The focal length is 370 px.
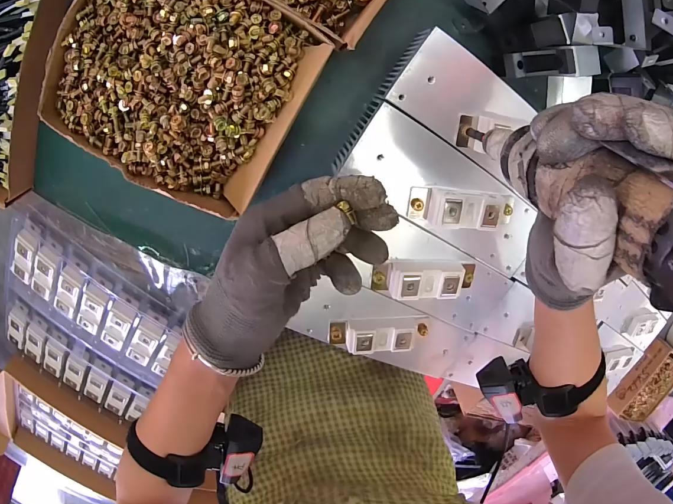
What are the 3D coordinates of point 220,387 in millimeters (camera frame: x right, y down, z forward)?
(-80, 90, 224)

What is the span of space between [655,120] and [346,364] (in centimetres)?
50.3

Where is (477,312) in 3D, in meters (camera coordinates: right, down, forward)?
(0.135, 0.060, 0.331)

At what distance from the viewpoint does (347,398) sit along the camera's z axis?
0.464 metres

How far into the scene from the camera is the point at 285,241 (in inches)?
7.29

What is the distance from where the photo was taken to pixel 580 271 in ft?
0.345

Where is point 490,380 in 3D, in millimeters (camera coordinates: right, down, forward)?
(127, 111, 274)

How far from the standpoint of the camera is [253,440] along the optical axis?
270 millimetres

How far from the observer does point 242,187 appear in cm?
25.5

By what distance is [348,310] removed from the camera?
0.325 metres

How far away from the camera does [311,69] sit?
0.718 ft

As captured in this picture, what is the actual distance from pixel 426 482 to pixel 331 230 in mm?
368

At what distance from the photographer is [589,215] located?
0.095 metres

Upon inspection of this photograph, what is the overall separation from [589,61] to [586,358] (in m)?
0.239

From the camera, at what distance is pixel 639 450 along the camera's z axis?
0.541m
